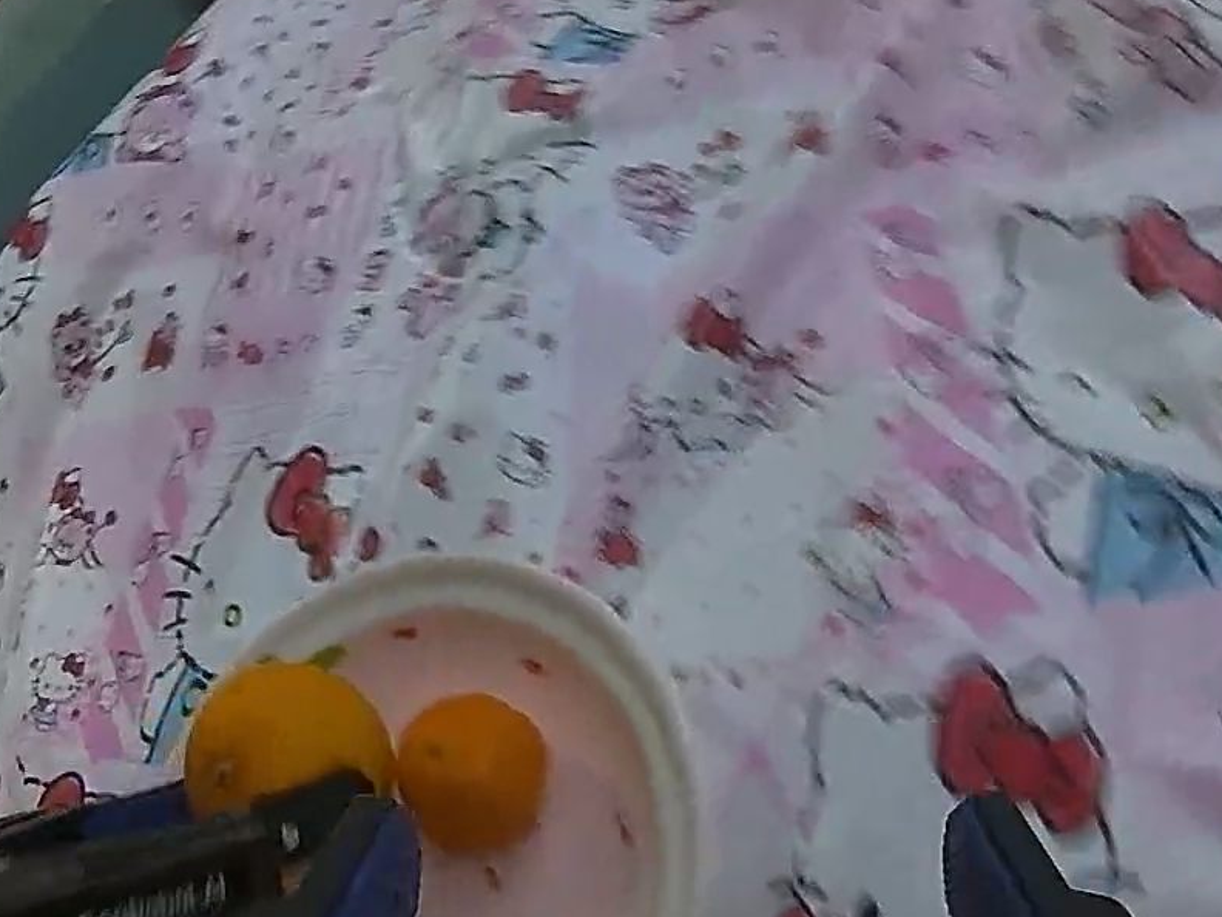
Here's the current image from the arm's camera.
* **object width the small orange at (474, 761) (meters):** 0.040
